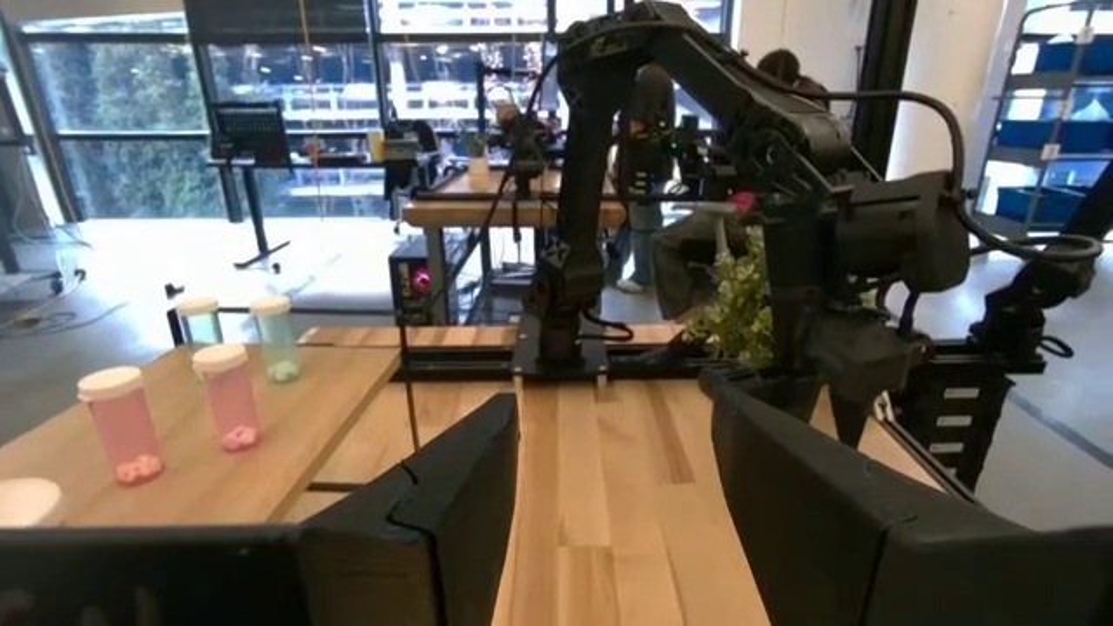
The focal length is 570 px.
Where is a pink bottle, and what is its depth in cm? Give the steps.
Pixel: (110, 390)
Edge pixels: (106, 369), (134, 484)
Size in pixels = sqrt((134 - 106)**2 + (484 - 369)**2) = 118 px
Real size ~ 6.4 cm
Depth = focal length * real size / size in pixels = 570 * 6.4 / 118 = 30.9 cm
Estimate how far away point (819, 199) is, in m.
0.39
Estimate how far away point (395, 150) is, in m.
3.68
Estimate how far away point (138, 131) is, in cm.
418.2
